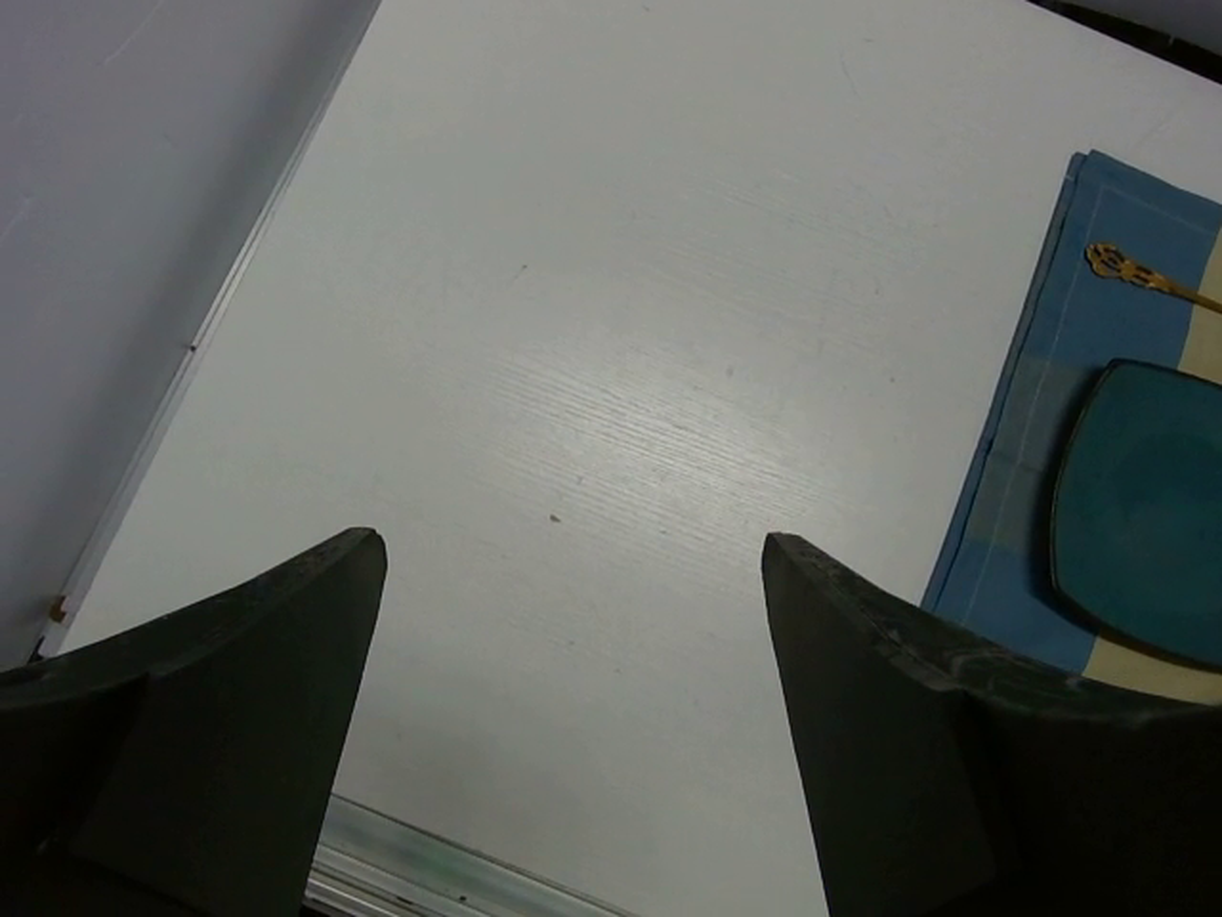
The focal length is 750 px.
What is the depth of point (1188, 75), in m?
0.55
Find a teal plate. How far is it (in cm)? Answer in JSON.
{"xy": [1138, 486], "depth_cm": 49.6}
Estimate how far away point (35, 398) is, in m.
0.41
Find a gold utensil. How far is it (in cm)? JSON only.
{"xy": [1110, 262], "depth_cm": 53.0}
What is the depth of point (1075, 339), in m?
0.52
